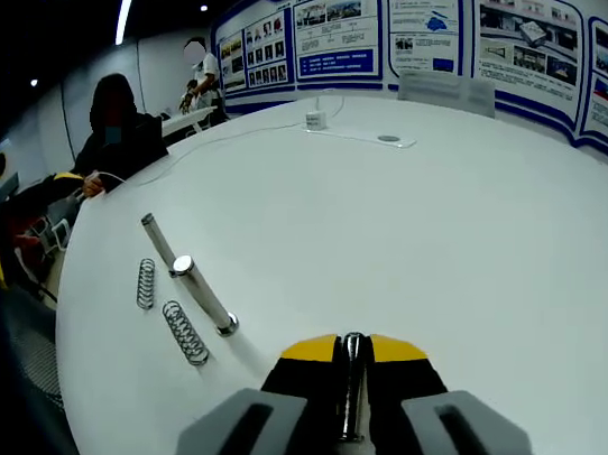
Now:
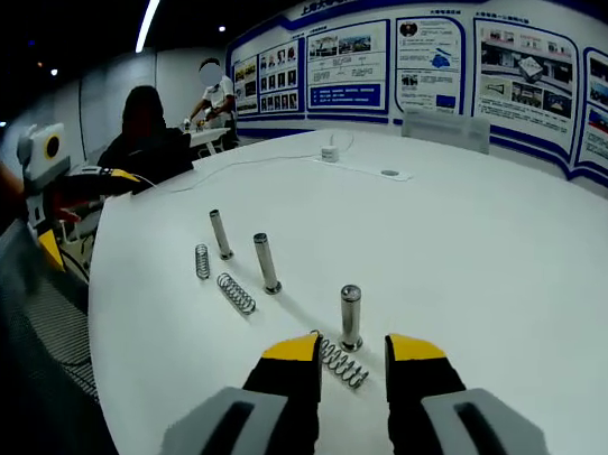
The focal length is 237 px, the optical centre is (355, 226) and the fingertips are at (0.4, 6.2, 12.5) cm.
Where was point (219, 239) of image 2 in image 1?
[161, 252]
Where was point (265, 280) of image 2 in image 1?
[214, 317]
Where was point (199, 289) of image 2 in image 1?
[143, 321]
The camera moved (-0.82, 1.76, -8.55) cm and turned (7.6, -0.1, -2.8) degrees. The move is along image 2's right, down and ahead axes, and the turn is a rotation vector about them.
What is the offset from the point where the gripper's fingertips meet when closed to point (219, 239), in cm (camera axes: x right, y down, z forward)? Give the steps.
Match in image 1: (161, 252)
Lens distortion: too large to triangulate
Depth by eye ≈ 22.7 cm
Right of the camera ≈ -14.8 cm
Down from the camera ≈ 1.4 cm
Offset = (right, down, depth) - fingertips = (-14.8, 1.4, 22.7) - (0.4, 6.2, 12.5) = (-15.2, -4.8, 10.2) cm
Between the fingers? no
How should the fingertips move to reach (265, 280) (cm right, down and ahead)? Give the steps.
Match in image 1: (214, 317)
Lens distortion: too large to triangulate
Depth by eye ≈ 19.5 cm
Right of the camera ≈ -8.0 cm
Down from the camera ≈ 4.8 cm
Offset = (right, down, depth) - fingertips = (-8.0, 4.8, 19.5) - (0.4, 6.2, 12.5) = (-8.4, -1.4, 7.0) cm
Between the fingers? no
